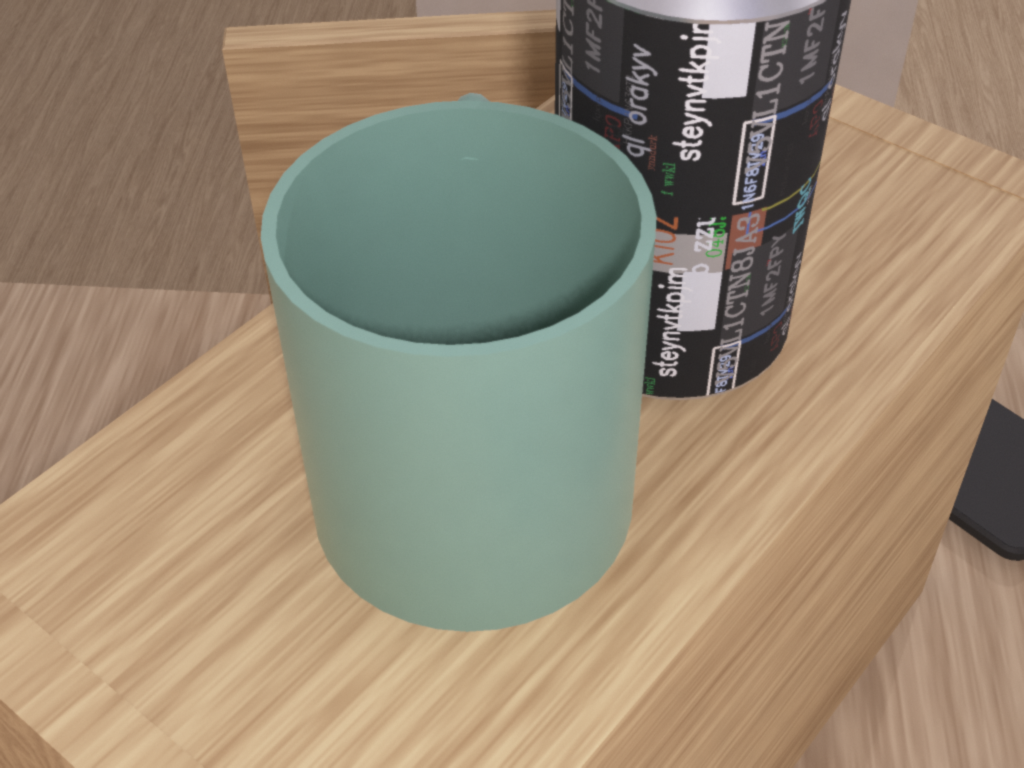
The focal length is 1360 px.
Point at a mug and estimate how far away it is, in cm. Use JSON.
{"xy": [465, 431], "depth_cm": 26.5}
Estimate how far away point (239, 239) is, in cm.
201.1
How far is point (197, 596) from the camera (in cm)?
32.4
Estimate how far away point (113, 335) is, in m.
0.689
